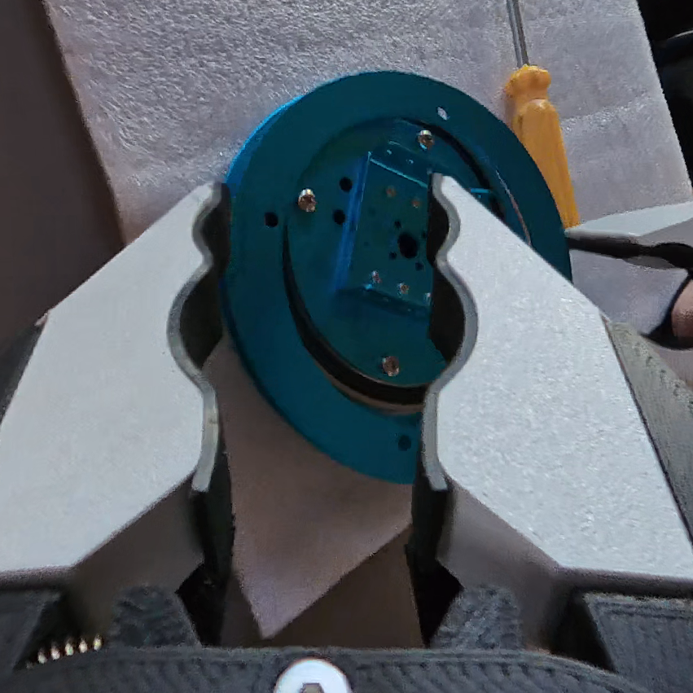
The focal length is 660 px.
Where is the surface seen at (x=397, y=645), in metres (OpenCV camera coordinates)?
(0.015, 0.088, 0.217)

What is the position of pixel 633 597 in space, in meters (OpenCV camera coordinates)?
(0.027, 0.023, 0.066)

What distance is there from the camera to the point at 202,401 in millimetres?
83

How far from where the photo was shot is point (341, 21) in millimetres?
208

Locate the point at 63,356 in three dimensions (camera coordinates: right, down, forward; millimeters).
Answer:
(-38, 1, 88)

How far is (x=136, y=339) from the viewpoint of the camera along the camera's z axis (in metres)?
0.09

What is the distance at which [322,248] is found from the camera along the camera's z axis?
17.8 centimetres

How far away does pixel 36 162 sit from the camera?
15.1cm

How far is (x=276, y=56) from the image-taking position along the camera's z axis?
192mm

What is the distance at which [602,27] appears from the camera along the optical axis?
0.31 meters

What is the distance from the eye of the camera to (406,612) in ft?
0.72

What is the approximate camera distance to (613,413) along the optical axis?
8.2 centimetres
